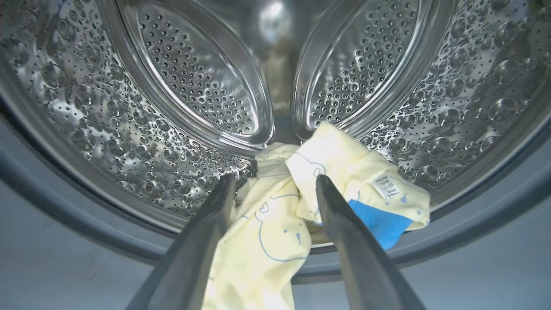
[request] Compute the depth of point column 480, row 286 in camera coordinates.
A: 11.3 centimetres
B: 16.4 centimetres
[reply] A
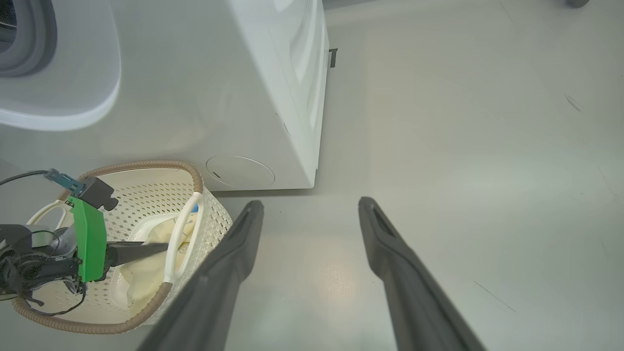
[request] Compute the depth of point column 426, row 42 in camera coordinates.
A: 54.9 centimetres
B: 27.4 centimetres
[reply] A
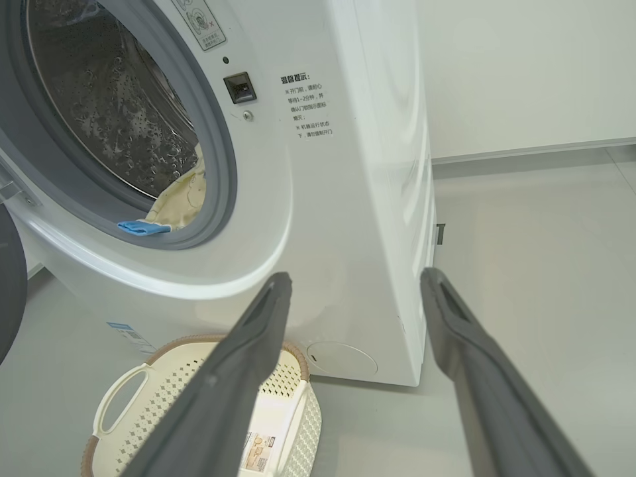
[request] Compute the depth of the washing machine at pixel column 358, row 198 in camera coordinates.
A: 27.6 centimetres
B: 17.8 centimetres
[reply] A
